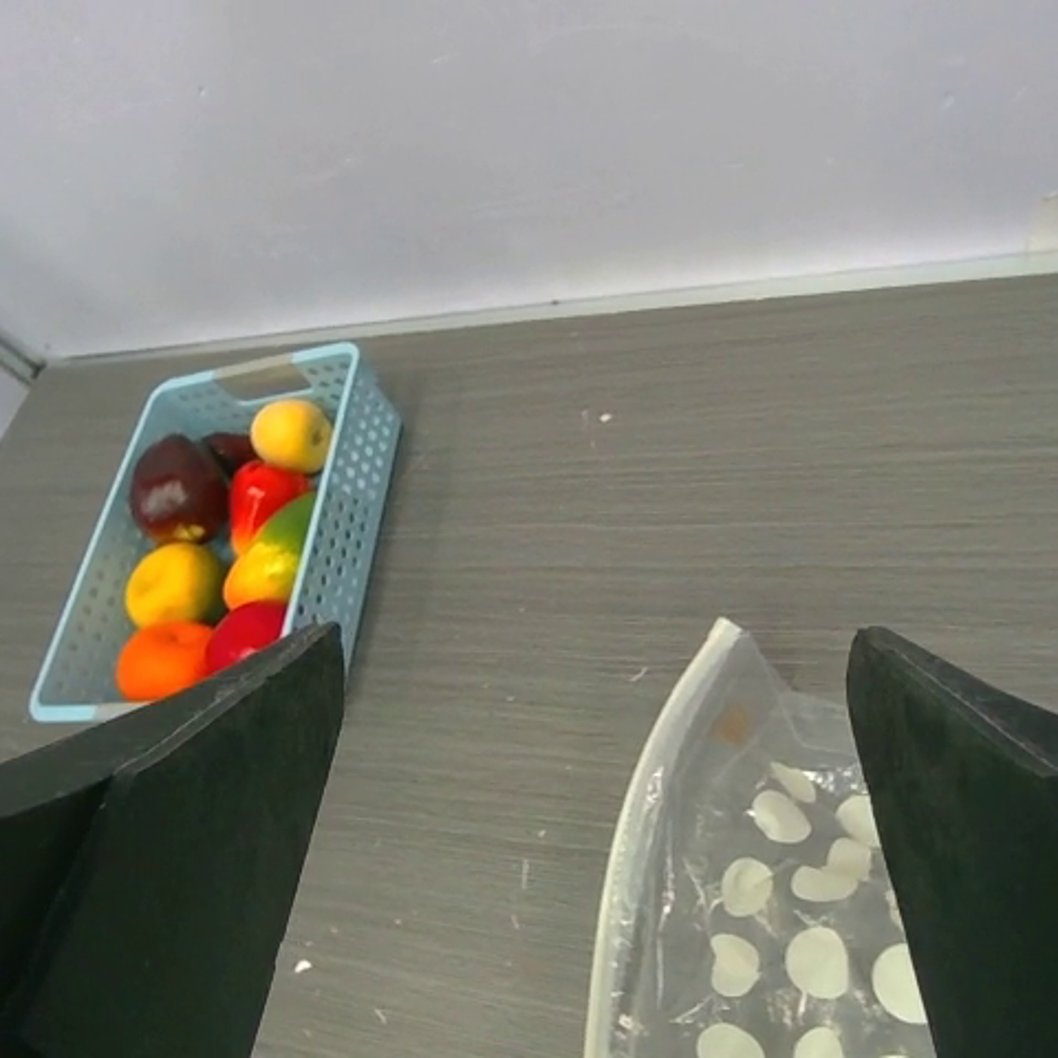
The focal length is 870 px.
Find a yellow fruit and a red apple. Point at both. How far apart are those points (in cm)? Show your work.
Yellow fruit: pixel (292, 430), depth ≈ 69.0 cm
Red apple: pixel (252, 627), depth ≈ 57.4 cm
Offset across the image ≈ 14.6 cm
Depth offset = 69.0 − 57.4 = 11.6 cm
Straight-line distance = √(offset across the image² + depth offset²) = √(14.6² + 11.6²) = 18.6 cm
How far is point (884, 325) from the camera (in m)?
0.618
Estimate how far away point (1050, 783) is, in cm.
8.2
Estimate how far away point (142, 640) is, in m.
0.614
